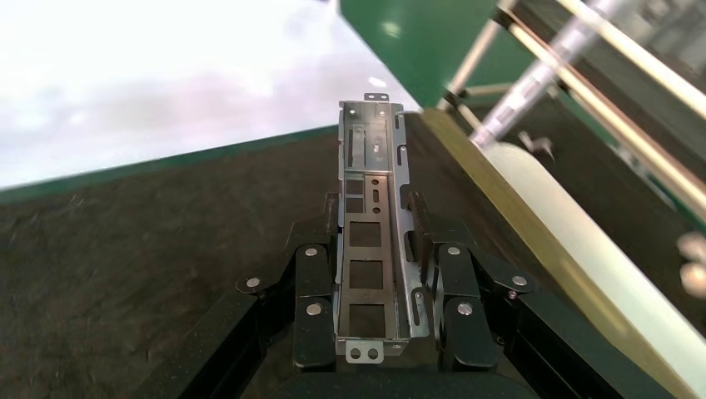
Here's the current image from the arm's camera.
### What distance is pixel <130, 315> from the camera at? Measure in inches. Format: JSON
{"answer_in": 8.2}

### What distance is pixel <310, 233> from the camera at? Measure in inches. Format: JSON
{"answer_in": 5.3}

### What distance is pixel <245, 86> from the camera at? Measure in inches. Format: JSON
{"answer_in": 19.3}

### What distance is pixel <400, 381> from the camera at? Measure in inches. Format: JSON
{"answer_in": 2.7}

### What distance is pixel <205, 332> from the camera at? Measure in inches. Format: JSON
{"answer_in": 3.5}

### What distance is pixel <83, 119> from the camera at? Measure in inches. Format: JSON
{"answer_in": 14.6}

